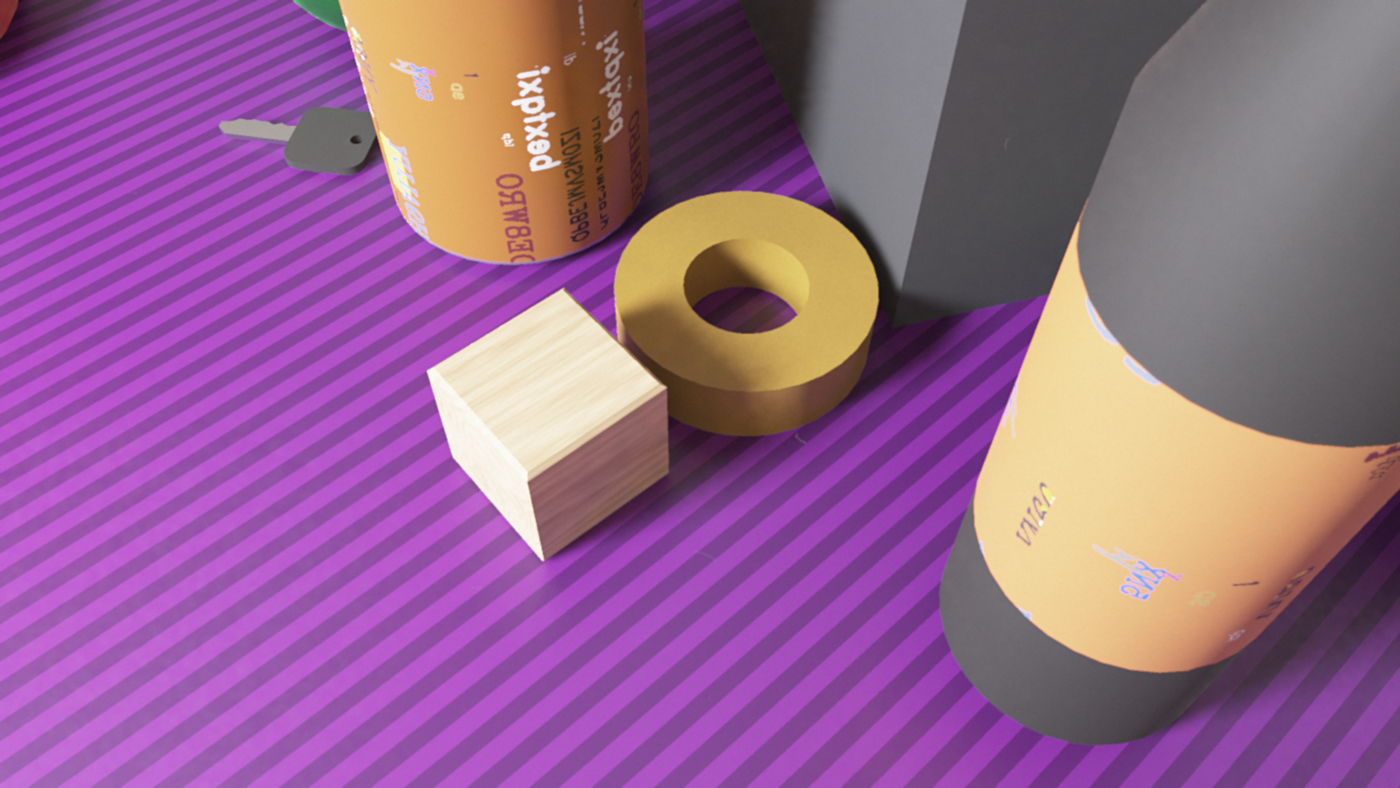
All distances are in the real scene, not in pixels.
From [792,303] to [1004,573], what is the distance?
11.6 centimetres

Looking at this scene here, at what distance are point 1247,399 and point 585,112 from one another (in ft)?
0.595

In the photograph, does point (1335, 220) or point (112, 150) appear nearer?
point (1335, 220)

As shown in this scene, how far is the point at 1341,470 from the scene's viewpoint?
15.6cm

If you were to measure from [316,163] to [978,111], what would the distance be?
19.5 centimetres

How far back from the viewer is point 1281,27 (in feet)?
0.423

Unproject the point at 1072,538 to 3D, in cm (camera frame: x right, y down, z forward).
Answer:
(6.2, 2.4, 19.4)

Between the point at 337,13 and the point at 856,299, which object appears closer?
the point at 856,299

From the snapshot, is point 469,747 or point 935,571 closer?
point 469,747

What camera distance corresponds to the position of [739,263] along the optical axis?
0.311 meters

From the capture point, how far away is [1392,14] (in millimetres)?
119

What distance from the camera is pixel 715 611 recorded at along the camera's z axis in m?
0.262

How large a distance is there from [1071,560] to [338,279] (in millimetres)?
212

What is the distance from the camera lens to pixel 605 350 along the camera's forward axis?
0.847 ft

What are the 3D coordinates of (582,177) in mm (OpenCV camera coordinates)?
(-30, -56, 300)

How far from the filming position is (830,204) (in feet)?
1.108

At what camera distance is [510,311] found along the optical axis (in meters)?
0.313

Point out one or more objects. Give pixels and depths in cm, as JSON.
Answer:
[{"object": "cube", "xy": [554, 421], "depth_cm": 24.7}]
